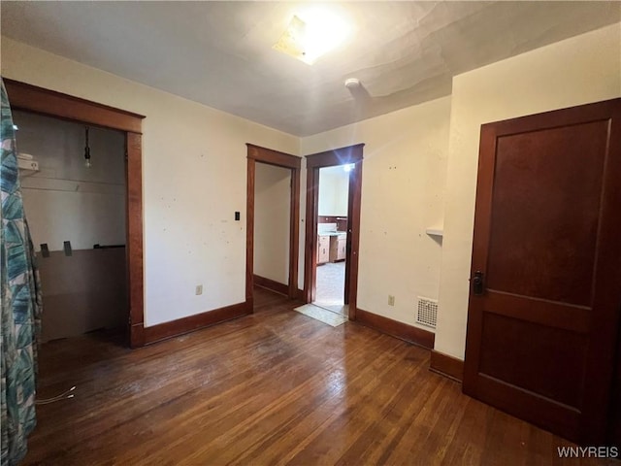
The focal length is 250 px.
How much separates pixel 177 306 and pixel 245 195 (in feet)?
4.82

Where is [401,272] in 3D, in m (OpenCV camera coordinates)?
(0.99, 0.43, 2.77)

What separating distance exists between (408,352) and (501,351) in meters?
0.87

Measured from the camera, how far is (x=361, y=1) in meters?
1.35

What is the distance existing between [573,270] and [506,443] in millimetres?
1107

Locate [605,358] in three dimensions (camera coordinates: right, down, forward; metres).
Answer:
(1.69, 0.72, 1.45)

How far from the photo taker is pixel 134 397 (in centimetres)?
180

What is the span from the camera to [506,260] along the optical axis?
1.75 m

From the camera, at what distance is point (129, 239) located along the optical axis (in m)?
2.37

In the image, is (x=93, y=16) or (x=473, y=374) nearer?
(x=93, y=16)

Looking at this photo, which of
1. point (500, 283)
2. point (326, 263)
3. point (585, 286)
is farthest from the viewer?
point (326, 263)

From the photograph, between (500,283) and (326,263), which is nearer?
(500,283)

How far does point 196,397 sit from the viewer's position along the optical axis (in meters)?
1.83

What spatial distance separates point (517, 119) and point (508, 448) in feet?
6.65

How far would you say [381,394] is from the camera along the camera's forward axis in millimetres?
1903

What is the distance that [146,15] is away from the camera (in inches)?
58.5

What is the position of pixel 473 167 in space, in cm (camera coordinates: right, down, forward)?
(124, -50, 195)

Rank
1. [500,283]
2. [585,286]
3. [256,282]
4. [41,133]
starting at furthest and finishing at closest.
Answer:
1. [256,282]
2. [41,133]
3. [500,283]
4. [585,286]

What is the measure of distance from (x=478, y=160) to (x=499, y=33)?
758 millimetres

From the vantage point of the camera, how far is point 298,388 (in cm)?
195

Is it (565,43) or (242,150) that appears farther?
(242,150)

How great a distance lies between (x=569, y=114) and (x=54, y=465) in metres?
3.44

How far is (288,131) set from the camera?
353cm
